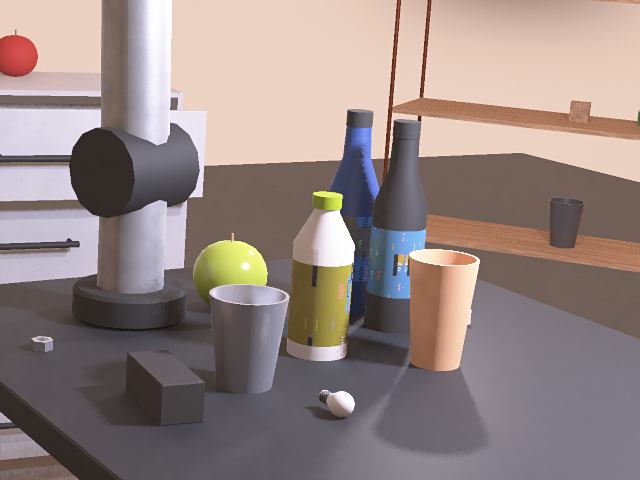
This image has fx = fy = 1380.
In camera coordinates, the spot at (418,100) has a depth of 3.0 m.
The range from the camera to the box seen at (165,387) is 1.2 m.
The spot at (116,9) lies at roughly 1.4 m from the camera.
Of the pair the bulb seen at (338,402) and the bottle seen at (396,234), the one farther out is the bottle.
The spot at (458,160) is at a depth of 7.3 m.
